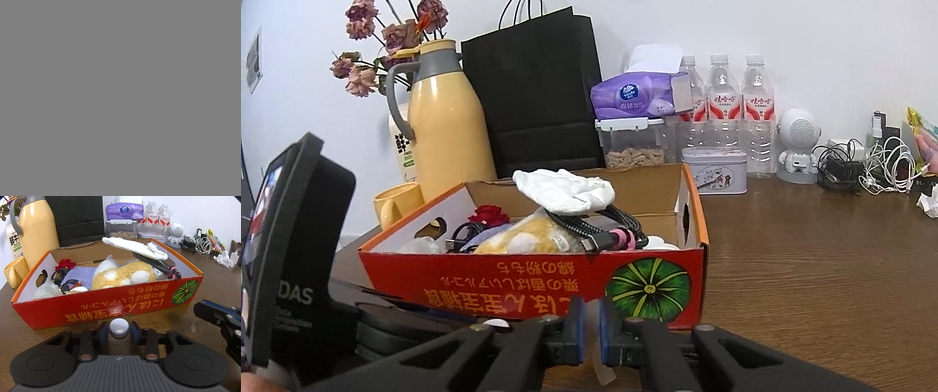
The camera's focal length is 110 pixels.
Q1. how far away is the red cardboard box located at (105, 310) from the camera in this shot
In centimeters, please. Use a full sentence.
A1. Seen from the camera, the red cardboard box located at (105, 310) lies at a depth of 15.8 centimeters.

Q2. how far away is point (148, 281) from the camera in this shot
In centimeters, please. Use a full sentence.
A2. Seen from the camera, point (148, 281) lies at a depth of 14.2 centimeters.

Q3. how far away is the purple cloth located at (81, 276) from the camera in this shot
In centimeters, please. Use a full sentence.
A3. Seen from the camera, the purple cloth located at (81, 276) lies at a depth of 26.9 centimeters.

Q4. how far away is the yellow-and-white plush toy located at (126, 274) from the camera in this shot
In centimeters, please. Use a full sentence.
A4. Seen from the camera, the yellow-and-white plush toy located at (126, 274) lies at a depth of 14.9 centimeters.

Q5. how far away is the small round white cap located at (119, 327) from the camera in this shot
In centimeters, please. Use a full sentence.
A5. Seen from the camera, the small round white cap located at (119, 327) lies at a depth of 15.9 centimeters.

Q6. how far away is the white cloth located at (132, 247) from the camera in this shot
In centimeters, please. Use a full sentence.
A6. Seen from the camera, the white cloth located at (132, 247) lies at a depth of 15.2 centimeters.

